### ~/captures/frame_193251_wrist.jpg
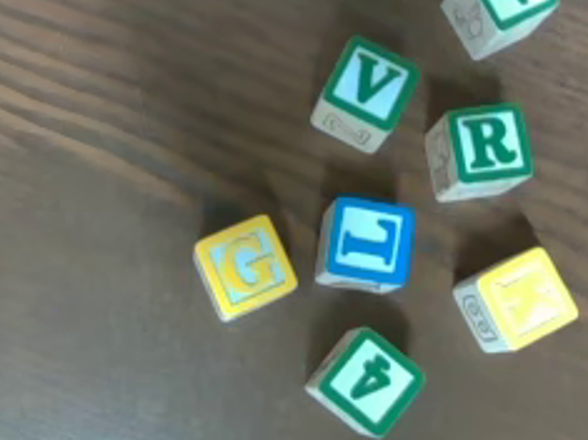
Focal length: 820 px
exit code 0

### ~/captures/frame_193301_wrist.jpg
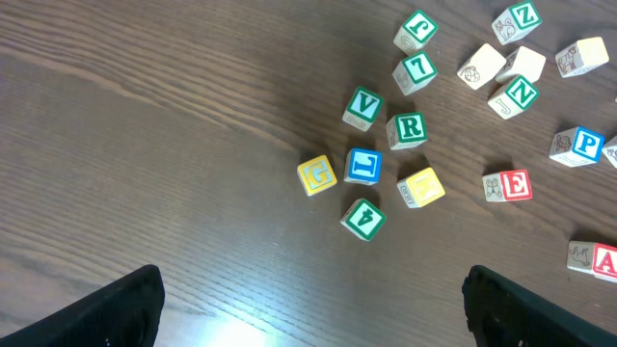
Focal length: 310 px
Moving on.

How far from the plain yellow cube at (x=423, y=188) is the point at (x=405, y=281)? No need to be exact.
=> About 10 cm.
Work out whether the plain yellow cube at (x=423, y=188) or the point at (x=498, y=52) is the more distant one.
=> The point at (x=498, y=52) is deeper.
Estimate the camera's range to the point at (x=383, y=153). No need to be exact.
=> I'd estimate 34 cm.
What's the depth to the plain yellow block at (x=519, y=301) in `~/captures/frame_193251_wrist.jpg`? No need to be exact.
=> Roughly 31 cm from the viewpoint.
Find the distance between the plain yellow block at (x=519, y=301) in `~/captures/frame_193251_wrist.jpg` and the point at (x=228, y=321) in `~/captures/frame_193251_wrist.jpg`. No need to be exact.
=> ~11 cm
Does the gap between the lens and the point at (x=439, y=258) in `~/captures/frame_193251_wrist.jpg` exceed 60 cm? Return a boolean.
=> false
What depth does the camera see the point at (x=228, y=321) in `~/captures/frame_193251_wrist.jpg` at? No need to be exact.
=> That's 33 cm.
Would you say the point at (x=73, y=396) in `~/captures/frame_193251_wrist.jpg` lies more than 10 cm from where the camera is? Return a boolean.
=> true
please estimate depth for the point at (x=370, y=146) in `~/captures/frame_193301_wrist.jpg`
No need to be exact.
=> About 34 cm.
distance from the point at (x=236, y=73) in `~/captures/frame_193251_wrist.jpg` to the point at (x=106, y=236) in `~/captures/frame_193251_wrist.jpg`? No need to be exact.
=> Estimated: 9 cm.
